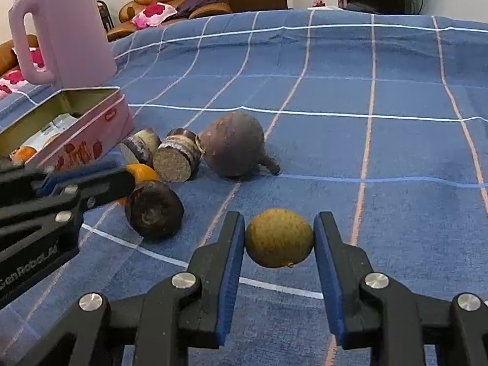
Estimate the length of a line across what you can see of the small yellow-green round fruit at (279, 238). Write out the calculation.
Actual span ≈ 2.3 cm
Edges: (279, 208), (279, 267)
Span in pixels = 267 − 208 = 59 px
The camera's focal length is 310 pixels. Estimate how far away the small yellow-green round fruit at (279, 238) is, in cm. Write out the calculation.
Depth = focal length × actual span ÷ span in pixels = 310 × 2.3 ÷ 59 = 12.1 cm
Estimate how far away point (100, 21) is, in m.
0.47
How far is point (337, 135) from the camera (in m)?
0.27
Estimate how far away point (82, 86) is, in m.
0.47
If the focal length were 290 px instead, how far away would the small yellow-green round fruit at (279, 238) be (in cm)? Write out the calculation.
Depth = focal length × actual span ÷ span in pixels = 290 × 2.3 ÷ 59 = 11.3 cm
